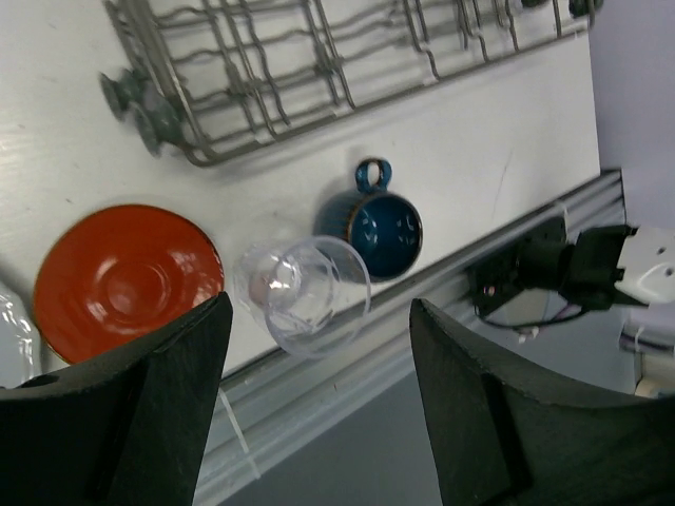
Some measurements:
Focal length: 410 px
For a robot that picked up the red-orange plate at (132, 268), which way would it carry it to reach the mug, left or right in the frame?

Right

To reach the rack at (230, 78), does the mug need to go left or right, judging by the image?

Left

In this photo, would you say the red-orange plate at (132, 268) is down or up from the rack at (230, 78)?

Down

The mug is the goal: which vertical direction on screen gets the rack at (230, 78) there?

Down

